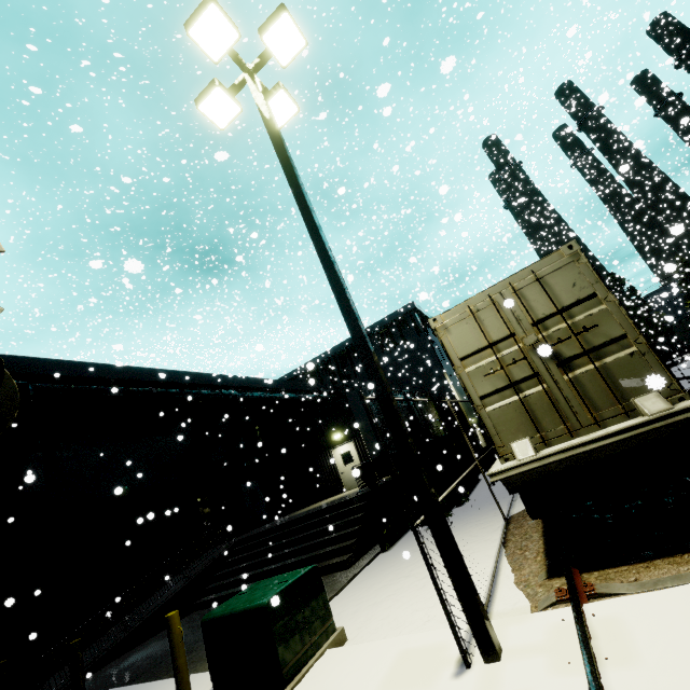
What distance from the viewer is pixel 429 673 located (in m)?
3.65

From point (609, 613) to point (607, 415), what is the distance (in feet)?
8.03

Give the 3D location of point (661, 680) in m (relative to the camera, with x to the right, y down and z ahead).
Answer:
(2.31, 2.45, 2.52)

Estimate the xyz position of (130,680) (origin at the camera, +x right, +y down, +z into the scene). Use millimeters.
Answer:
(-4560, 7156, 7352)

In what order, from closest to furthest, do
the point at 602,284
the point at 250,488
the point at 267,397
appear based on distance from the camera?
the point at 602,284 → the point at 250,488 → the point at 267,397

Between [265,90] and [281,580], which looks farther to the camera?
[265,90]

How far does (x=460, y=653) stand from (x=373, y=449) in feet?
51.1

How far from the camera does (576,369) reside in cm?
516

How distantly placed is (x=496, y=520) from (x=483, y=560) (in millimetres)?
2617

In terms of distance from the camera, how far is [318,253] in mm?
5215

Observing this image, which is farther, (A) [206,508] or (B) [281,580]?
(A) [206,508]

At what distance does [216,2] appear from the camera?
18.6 ft

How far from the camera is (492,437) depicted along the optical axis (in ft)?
18.2

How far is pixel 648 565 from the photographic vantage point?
4.21 m

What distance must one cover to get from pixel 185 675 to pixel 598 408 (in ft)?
24.4

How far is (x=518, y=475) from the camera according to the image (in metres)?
5.02

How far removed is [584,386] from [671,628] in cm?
285

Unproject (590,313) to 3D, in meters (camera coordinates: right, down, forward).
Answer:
(3.67, -0.48, 5.16)

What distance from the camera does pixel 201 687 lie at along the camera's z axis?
5523 mm

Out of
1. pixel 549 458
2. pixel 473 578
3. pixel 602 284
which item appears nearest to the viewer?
pixel 549 458

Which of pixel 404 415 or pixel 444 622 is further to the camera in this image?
pixel 404 415

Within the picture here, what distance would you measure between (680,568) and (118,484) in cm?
1788

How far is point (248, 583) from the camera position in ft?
37.6
